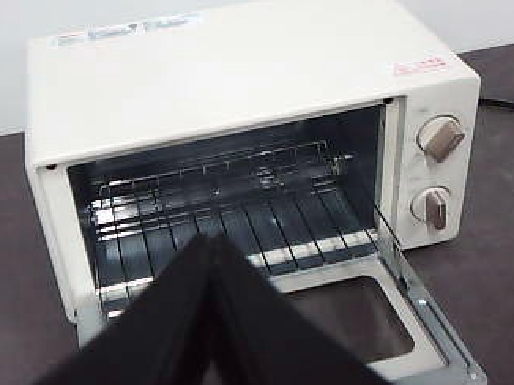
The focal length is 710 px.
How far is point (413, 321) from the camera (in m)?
0.577
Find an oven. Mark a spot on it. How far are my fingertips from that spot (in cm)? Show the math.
Where the fingertips would meet: pixel (215, 285), depth ≈ 12.3 cm
Oven: pixel (245, 65), depth ≈ 61.0 cm
Forward = object depth − fingertip depth = 61.0 − 12.3 = 48.7 cm
Right of the fingertips ≈ 2.9 cm
Down from the fingertips ≈ -7.1 cm
Straight-line distance = √(forward² + right² + down²) = √(48.7² + 2.9² + (-7.1)²) = 49.3 cm
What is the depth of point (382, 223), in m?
0.639
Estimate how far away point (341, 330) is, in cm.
62.5
